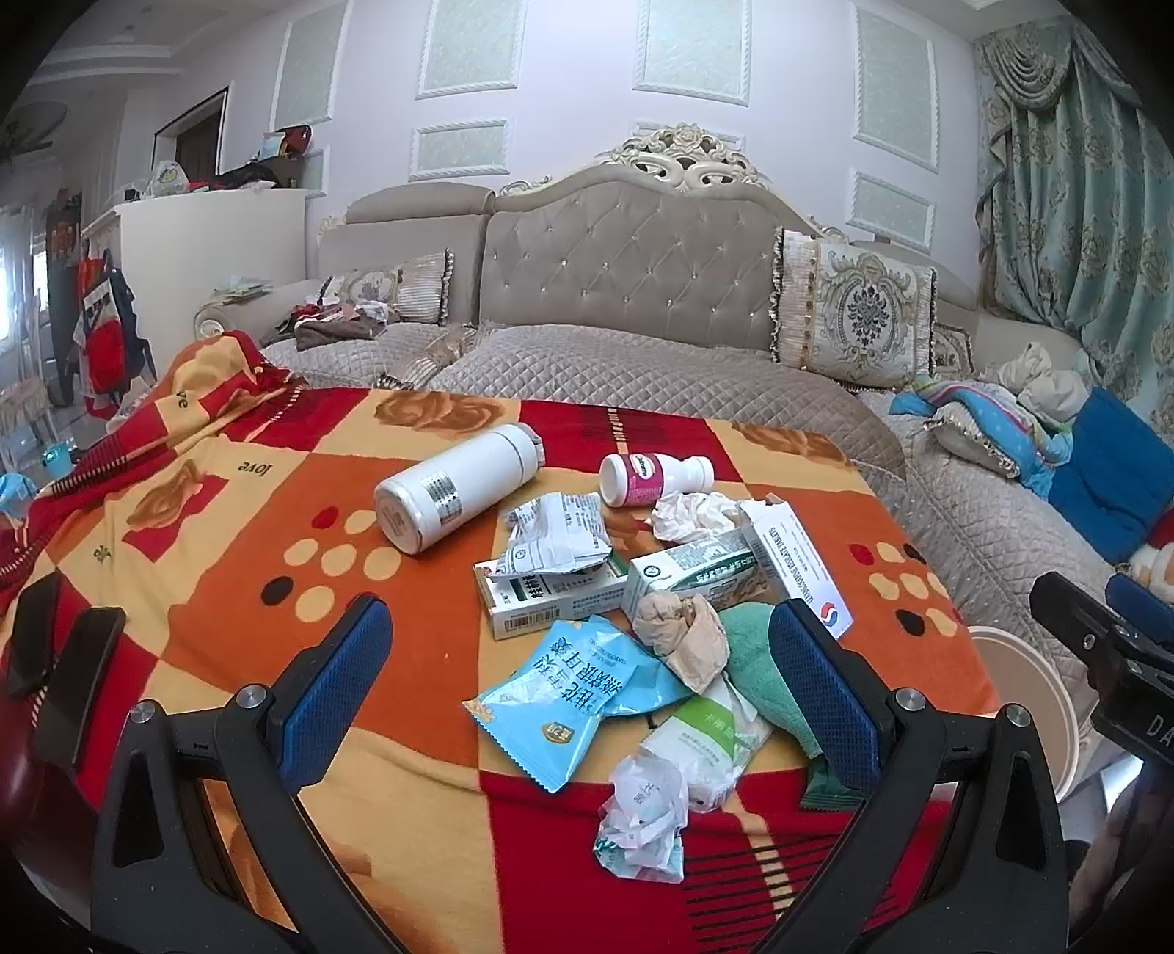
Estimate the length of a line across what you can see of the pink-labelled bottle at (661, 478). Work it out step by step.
Physical size ≈ 11.5 cm
Edges: (599, 481), (714, 477)
Size in the image = √((714 - 599)² + (481 - 477)²) = 115 px
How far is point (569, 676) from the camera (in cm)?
23.7
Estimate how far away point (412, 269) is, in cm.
155.5
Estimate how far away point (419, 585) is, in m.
0.320
